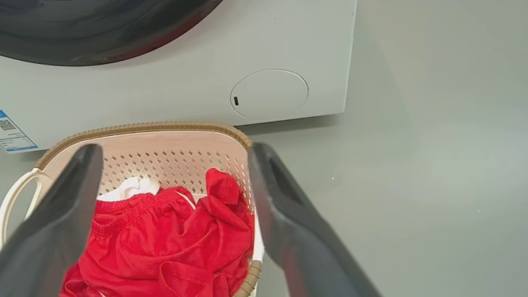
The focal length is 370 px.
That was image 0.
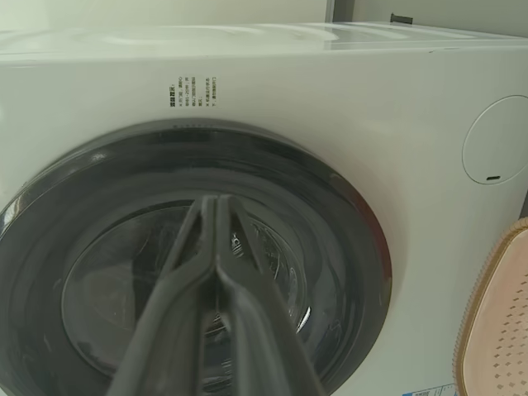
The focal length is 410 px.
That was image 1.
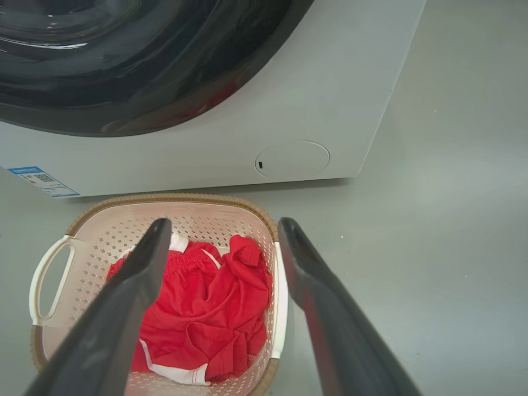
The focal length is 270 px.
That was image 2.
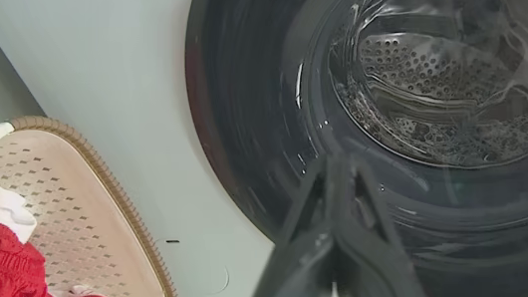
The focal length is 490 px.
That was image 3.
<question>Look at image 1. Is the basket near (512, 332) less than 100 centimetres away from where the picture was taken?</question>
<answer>Yep.</answer>
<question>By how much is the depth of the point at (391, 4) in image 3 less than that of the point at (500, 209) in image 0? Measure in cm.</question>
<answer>9.2 centimetres.</answer>
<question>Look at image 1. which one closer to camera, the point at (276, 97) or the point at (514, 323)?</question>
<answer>The point at (276, 97).</answer>
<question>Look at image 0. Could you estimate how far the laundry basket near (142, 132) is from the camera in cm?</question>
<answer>46.0 centimetres.</answer>
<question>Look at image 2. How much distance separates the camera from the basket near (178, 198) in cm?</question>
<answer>34.3 centimetres.</answer>
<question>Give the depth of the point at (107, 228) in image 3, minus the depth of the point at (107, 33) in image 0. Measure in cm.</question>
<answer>11.0 centimetres.</answer>
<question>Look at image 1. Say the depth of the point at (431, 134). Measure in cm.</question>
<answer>47.5 centimetres.</answer>
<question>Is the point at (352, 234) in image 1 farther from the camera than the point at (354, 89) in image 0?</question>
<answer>Nope.</answer>
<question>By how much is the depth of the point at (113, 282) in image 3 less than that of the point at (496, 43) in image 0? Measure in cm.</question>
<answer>16.8 centimetres.</answer>
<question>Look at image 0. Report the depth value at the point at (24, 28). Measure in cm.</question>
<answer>38.6 centimetres.</answer>
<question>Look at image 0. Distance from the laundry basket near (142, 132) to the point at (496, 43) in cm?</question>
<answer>62.2 centimetres.</answer>
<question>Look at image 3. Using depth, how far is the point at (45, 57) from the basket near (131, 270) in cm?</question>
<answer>23.5 centimetres.</answer>
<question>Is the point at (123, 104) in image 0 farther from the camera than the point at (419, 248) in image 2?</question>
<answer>Yep.</answer>
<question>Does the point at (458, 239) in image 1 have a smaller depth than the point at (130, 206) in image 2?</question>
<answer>Nope.</answer>
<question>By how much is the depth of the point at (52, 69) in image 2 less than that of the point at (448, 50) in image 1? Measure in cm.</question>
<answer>19.2 centimetres.</answer>
